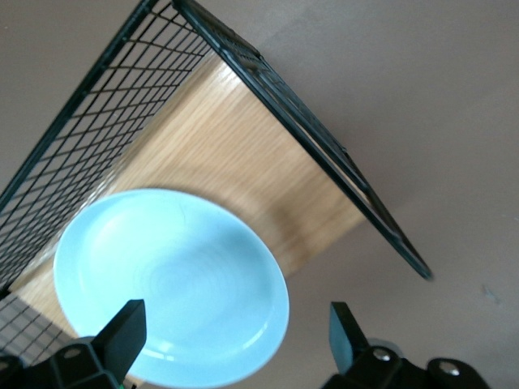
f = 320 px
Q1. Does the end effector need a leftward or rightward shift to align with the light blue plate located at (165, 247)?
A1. It's left for the light blue plate located at (165, 247).

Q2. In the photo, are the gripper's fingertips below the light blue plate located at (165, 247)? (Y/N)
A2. Y.

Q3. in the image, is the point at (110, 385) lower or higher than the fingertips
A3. The point at (110, 385) is lower in the image.

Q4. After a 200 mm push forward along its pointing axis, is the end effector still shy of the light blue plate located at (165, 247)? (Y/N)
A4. N.

